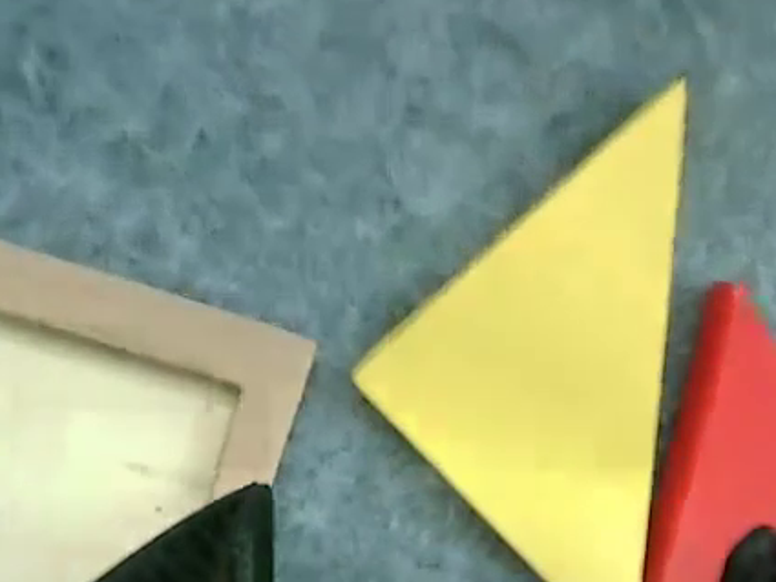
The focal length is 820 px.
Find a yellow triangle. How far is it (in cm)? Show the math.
Position in the image: (523, 380)
Opposite edges: (380, 343), (660, 371)
Size in the image = √((660 − 380)² + (371 − 343)²) = 281 px
Physical size ≈ 4.5 cm
Distance from the camera = focal length × physical size / size in the image = 820 × 4.5 / 281 = 13.1 cm
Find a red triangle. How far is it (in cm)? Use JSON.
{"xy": [758, 455], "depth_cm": 13.4}
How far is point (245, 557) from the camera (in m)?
0.111
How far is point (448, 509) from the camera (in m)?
0.146
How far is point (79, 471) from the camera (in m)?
0.144
